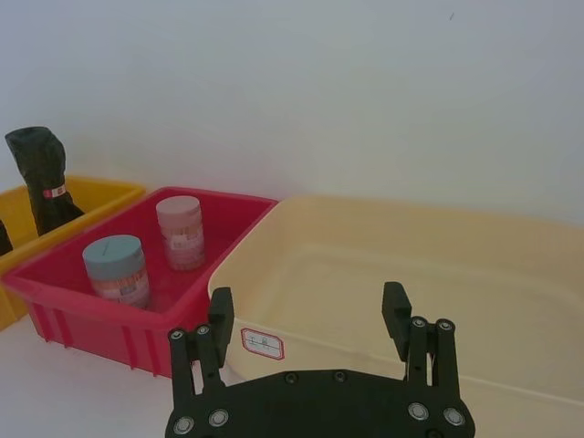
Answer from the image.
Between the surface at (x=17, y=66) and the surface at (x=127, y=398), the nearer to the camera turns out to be the surface at (x=127, y=398).
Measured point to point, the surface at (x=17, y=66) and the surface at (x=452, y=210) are 621 millimeters apart.
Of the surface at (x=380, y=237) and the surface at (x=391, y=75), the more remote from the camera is the surface at (x=380, y=237).
